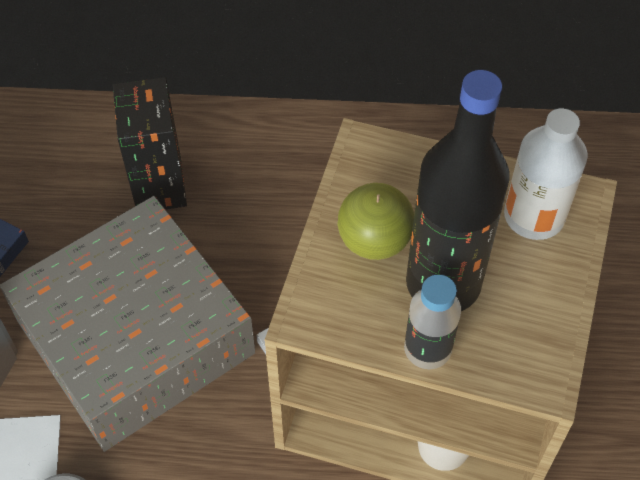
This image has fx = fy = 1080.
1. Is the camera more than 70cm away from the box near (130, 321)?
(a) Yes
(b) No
a
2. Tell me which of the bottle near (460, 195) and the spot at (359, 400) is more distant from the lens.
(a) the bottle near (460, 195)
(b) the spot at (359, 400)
b
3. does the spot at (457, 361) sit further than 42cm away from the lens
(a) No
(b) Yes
b
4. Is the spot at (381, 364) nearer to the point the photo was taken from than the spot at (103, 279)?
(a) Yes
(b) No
a
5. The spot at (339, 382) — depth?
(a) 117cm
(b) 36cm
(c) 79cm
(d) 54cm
a
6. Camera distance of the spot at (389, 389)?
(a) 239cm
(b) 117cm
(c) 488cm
b
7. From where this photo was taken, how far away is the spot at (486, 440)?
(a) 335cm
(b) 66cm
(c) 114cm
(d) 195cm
c
